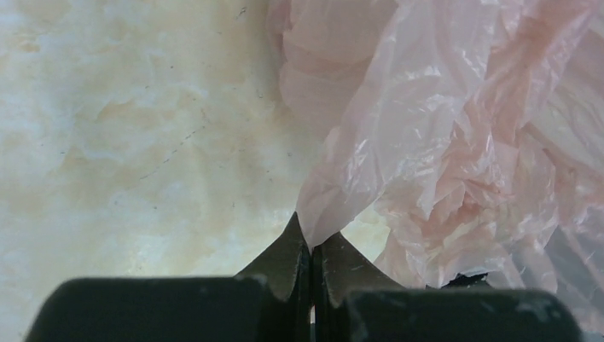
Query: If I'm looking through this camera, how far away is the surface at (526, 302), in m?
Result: 0.034 m
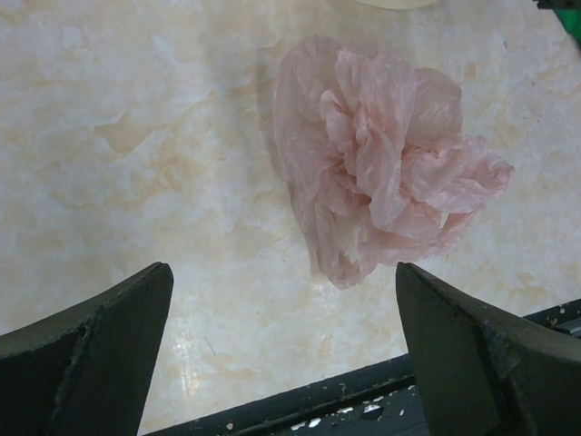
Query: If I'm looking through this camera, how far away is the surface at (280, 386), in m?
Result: 0.355 m
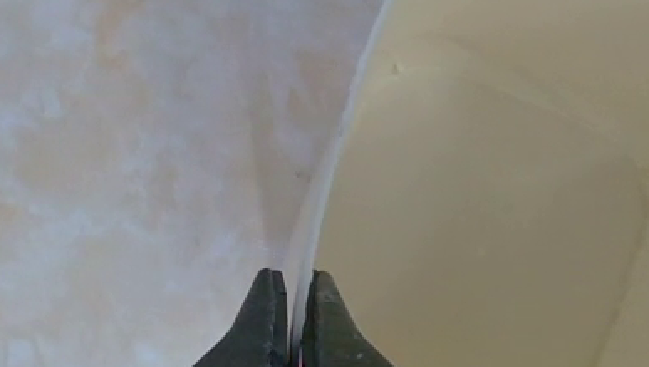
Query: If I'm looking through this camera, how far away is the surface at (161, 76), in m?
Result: 0.368 m
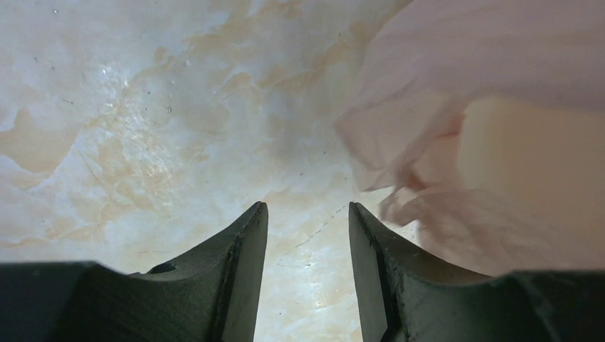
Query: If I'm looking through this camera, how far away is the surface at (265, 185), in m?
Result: 0.181 m
